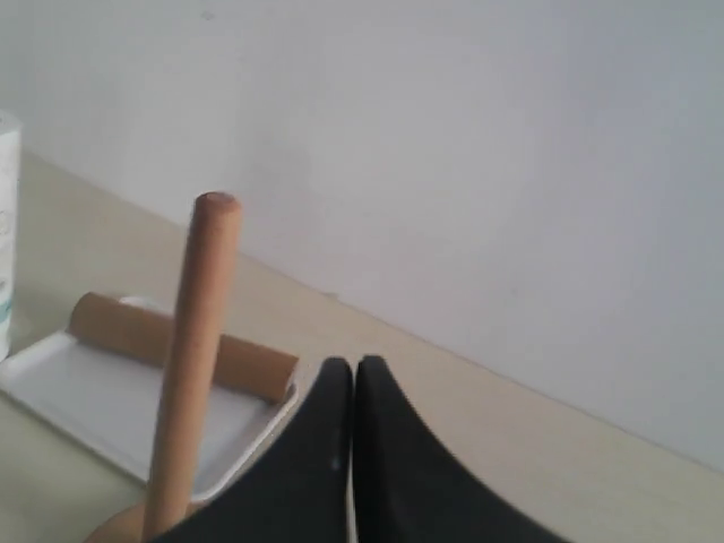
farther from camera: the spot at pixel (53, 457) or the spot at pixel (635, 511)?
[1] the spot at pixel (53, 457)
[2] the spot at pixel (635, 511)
2
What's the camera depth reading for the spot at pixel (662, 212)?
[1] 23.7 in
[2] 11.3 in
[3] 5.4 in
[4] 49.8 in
1
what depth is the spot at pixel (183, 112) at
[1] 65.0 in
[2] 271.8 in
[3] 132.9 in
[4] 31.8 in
4
